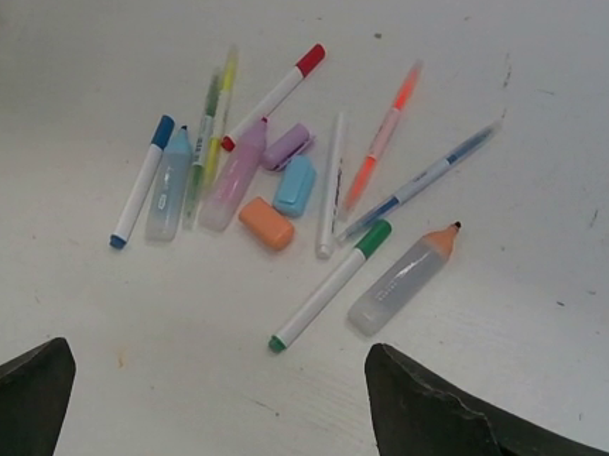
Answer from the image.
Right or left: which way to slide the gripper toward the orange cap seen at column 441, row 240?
Right.

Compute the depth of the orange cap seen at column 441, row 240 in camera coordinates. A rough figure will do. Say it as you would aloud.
Thirty-eight centimetres.

